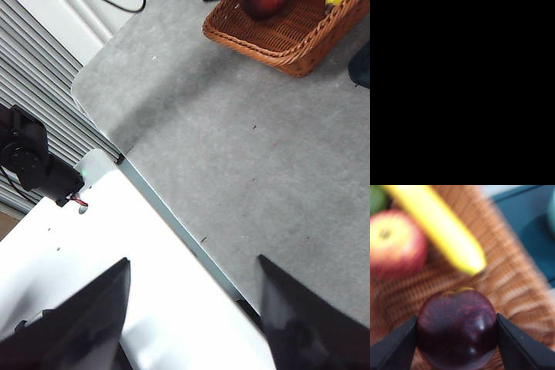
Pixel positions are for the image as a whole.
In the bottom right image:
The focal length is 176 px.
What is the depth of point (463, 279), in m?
0.23
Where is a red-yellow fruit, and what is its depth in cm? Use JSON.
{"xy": [388, 244], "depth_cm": 16.2}
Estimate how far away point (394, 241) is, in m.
0.16
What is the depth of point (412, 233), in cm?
17.3
